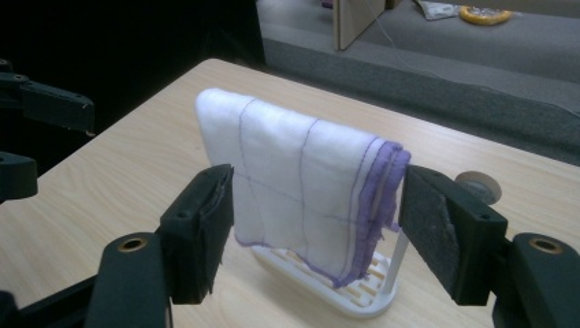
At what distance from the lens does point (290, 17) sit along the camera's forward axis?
209.2cm

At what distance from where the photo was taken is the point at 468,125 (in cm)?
123.4

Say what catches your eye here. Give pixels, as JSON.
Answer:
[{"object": "white rack", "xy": [342, 290]}]

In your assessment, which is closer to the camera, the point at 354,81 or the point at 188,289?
the point at 188,289

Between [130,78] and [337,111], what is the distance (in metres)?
1.05

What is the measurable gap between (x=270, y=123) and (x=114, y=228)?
31.6 centimetres

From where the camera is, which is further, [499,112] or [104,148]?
[499,112]

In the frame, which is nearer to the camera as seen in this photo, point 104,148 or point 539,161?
point 539,161

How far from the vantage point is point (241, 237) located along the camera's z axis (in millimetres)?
262

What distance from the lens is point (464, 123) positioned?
1244 millimetres

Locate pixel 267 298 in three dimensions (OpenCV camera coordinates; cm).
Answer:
(-2.1, 13.5, 29.9)

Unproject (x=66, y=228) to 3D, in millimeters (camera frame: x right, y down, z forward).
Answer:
(-293, 84, 388)

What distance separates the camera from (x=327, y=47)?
1.77 metres

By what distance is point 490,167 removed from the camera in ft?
1.19

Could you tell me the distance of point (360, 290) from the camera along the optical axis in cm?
28.0

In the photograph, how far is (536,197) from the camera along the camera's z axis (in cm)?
32.8

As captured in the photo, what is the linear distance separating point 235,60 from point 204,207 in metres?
1.59

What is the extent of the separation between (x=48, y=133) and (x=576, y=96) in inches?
82.70
